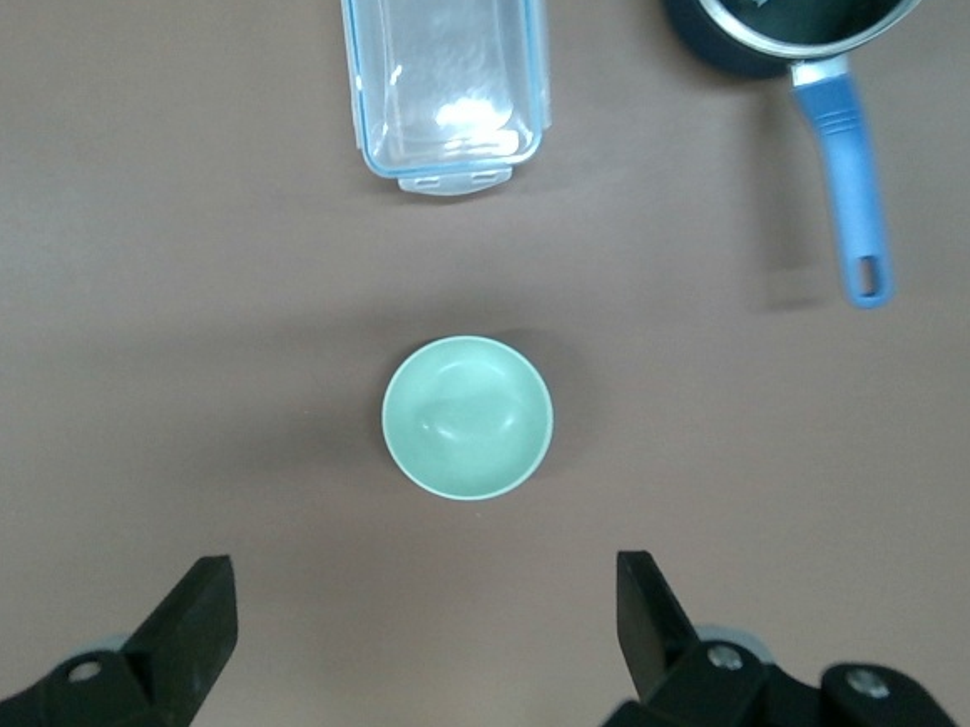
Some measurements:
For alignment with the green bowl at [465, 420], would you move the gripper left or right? Right
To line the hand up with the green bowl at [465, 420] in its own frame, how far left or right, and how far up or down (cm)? 1.2 cm to the right, 6.4 cm down
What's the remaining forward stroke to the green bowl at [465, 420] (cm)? 38.8 cm
